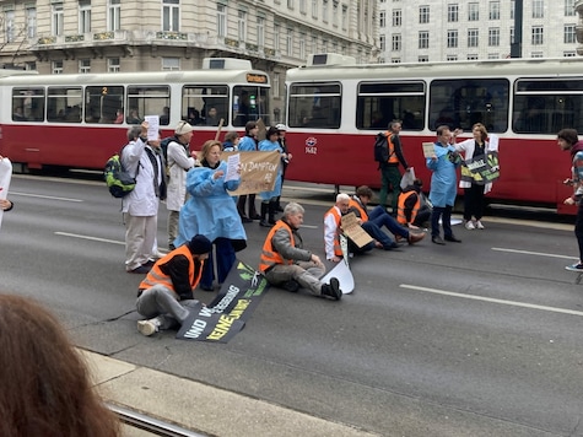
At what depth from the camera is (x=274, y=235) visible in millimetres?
8014

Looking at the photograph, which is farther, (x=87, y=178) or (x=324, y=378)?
(x=87, y=178)

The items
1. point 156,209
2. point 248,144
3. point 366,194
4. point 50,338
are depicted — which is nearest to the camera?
point 50,338

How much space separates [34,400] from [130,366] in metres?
4.38

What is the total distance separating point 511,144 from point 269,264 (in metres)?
7.96

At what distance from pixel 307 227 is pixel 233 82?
295 inches

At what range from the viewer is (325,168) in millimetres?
16697

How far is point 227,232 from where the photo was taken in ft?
26.0

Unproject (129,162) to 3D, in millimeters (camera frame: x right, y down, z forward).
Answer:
(-2050, -708, 8716)

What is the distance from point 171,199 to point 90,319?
308 cm

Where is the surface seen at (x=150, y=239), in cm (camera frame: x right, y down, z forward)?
(-189, 29, 920)

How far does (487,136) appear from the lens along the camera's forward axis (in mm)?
13348

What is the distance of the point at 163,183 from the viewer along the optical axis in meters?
9.40

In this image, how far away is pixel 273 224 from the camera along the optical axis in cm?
1314

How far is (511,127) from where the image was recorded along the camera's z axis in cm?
1408

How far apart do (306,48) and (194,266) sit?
5527 centimetres

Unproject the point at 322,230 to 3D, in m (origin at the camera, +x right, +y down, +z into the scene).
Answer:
(0.56, 0.21, 12.43)

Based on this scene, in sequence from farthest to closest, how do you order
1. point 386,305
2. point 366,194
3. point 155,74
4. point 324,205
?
point 155,74 > point 324,205 > point 366,194 > point 386,305

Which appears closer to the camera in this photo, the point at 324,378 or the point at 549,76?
the point at 324,378

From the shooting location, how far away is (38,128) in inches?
886

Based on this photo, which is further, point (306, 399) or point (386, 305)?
point (386, 305)

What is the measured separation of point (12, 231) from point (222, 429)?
357 inches

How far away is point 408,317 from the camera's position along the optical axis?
22.9 ft
